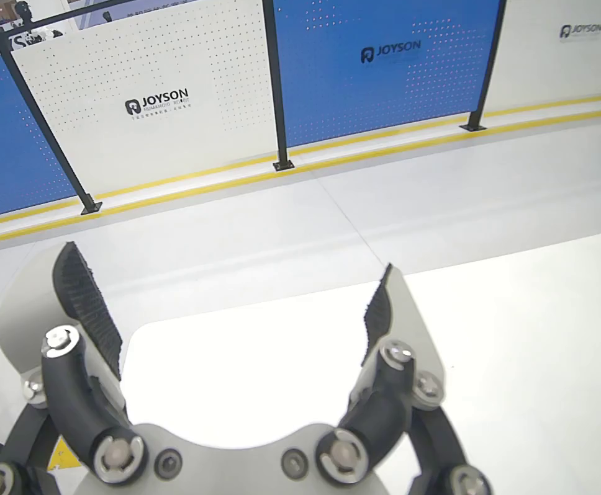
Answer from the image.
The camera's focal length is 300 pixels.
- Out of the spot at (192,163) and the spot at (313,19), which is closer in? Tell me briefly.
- The spot at (313,19) is closer.
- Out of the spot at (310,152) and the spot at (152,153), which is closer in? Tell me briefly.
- The spot at (152,153) is closer.
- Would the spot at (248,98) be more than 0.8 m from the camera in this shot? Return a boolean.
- true
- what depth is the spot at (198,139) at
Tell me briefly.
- 1.89 m.
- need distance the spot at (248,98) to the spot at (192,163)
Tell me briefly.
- Estimated: 0.56 m.
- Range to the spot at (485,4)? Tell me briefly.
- Estimated at 1.92 m.
